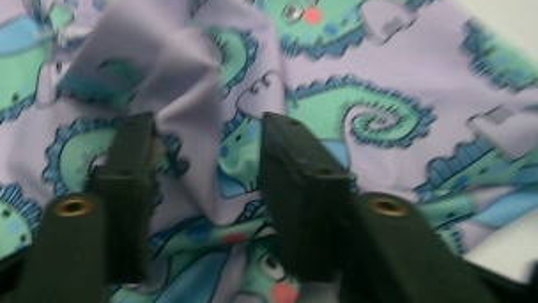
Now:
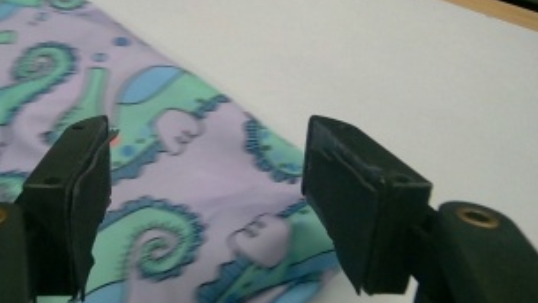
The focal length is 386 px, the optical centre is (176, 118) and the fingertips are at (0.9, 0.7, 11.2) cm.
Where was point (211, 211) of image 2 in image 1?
[429, 99]
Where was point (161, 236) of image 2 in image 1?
[372, 112]
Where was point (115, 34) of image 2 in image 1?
out of view
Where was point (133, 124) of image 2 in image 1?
[338, 5]
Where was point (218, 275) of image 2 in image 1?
[455, 153]
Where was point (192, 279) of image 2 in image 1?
[422, 152]
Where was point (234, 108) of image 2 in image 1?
[449, 8]
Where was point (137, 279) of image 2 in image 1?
[355, 144]
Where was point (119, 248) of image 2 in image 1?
[331, 116]
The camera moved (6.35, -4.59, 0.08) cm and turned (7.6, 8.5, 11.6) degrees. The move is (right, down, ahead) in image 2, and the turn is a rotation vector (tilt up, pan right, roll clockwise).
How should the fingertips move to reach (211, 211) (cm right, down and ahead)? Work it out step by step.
In image 1: (429, 99)
Lens distortion: small
Without the rotation = (429, 99) rotated by (-7.6, -8.5, -11.6) degrees = (350, 109)
Parallax in x = 350 - 211 = 139 px
Pixels from centre = 350 - 176 = 174 px
Depth = (focal length * move right - pixels from centre * move ahead) / parallax = (386 * 6.35 - 174 * 0.08) / 139 = (2451.1 - 13.92) / 139 = 2437.18 / 139 = 17.5 cm
Right of the camera = (x - centre x) * depth / focal length = (211 - 176) * 17.5 / 386 = 1.6 cm
Down from the camera = (y - centre y) * depth / focal length = (211 - 118) * 17.5 / 386 = 4.2 cm
From the fingertips = (right, down, depth) - fingertips = (1.6, 4.2, 17.5) - (0.9, 0.7, 11.2) = (0.7, 3.5, 6.3) cm
Between the fingers? no
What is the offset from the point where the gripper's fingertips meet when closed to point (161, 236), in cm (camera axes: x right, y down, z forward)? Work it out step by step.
In image 1: (372, 112)
Lens distortion: small
Without the rotation = (372, 112) rotated by (-7.6, -8.5, -11.6) degrees = (305, 130)
Parallax in x = 305 - 161 = 144 px
Pixels from centre = 305 - 176 = 129 px
Depth = (focal length * move right - pixels from centre * move ahead) / parallax = (386 * 6.35 - 129 * 0.08) / 144 = (2451.1 - 10.32) / 144 = 2440.78 / 144 = 16.9 cm
Right of the camera = (x - centre x) * depth / focal length = (161 - 176) * 16.9 / 386 = -0.7 cm
Down from the camera = (y - centre y) * depth / focal length = (236 - 118) * 16.9 / 386 = 5.2 cm
From the fingertips = (right, down, depth) - fingertips = (-0.7, 5.2, 16.9) - (0.9, 0.7, 11.2) = (-1.6, 4.5, 5.7) cm
Between the fingers? no
